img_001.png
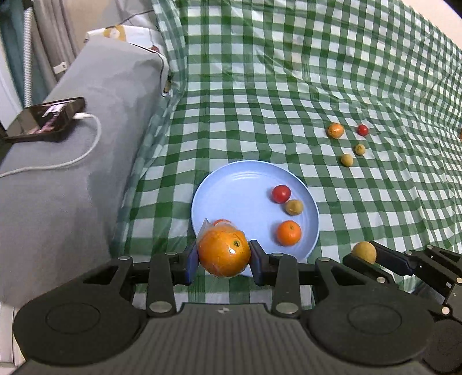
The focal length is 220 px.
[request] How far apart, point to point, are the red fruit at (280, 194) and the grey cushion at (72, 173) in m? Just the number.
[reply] 0.298
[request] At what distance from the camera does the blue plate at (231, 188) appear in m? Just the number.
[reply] 0.352
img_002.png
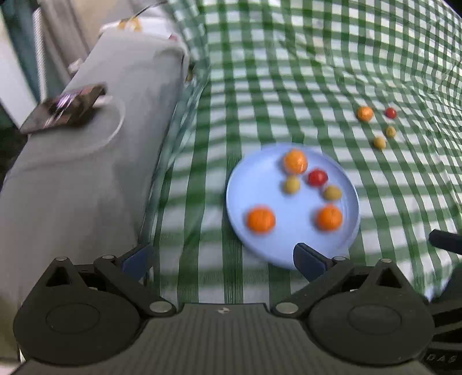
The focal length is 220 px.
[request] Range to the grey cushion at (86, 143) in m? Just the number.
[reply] 0.194
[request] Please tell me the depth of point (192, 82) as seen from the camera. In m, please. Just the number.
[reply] 0.451
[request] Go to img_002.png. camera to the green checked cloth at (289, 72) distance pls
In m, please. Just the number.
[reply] 0.485
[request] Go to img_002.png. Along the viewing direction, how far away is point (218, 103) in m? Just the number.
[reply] 0.437
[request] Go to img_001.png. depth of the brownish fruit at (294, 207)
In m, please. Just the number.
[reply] 0.323
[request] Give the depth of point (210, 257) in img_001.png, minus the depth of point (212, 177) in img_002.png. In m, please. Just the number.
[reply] -0.199
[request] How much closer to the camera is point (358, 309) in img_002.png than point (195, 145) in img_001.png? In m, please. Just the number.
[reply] 0.350
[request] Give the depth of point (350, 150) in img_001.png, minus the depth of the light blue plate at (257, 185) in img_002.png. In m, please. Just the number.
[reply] 0.119
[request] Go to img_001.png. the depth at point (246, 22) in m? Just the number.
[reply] 0.437
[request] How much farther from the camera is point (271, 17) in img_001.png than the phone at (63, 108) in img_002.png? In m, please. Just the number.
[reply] 0.231
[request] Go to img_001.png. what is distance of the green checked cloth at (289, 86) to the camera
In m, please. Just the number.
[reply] 0.528
